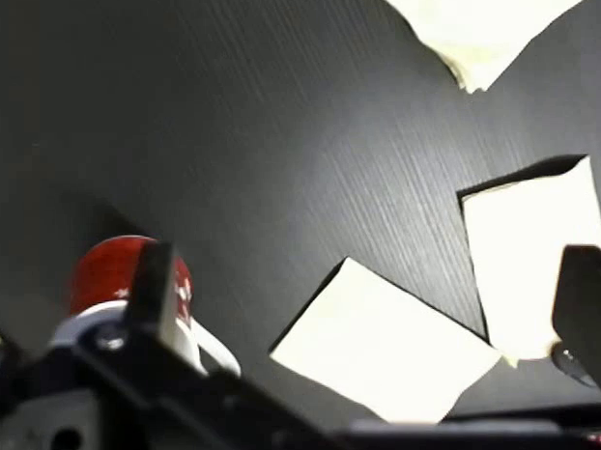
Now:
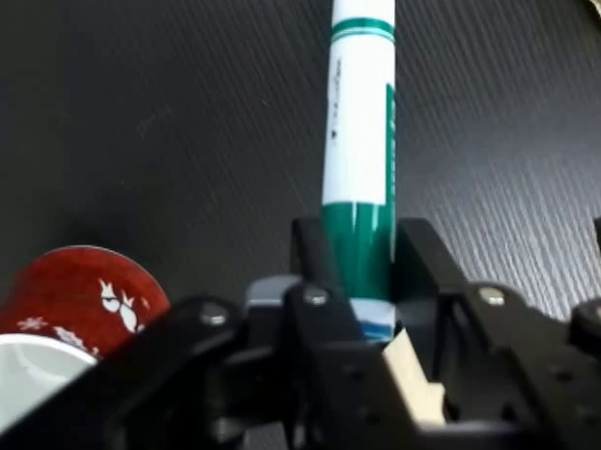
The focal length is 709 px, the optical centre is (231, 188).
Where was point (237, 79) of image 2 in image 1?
[228, 119]
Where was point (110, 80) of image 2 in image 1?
[143, 124]
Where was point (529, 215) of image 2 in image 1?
[416, 192]
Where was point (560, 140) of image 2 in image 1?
[433, 145]
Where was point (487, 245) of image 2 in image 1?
[391, 213]
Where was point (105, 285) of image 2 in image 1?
hidden
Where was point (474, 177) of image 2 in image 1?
[382, 171]
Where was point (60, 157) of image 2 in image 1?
[108, 176]
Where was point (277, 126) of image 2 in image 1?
[255, 147]
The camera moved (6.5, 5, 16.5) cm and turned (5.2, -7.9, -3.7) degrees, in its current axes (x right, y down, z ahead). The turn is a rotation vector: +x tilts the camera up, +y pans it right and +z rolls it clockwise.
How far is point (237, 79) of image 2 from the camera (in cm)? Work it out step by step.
In image 1: (228, 119)
Lens distortion: small
Corrected for the turn = (228, 119) rotated by (-5.2, 7.9, 3.7) degrees = (329, 186)
Parallax in y = 186 - 79 = 107 px
Pixels from centre = 186 - 188 = -2 px
Depth = (focal length × move down - pixels from centre × move ahead) / parallax = (709 × 5 - (-2) × 16.5) / 107 = (3545 - (-33)) / 107 = 3578 / 107 = 33.4 cm
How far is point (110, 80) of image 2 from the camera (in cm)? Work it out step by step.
In image 1: (143, 124)
Lens distortion: small
Corrected for the turn = (143, 124) rotated by (-5.2, 7.9, 3.7) degrees = (244, 186)
Parallax in x = 244 - 110 = 134 px
Pixels from centre = 244 - 231 = 13 px
Depth = (focal length × move right - pixels from centre × move ahead) / parallax = (709 × 6.5 - 13 × 16.5) / 134 = (4608.5 - 214.5) / 134 = 4394 / 134 = 32.8 cm
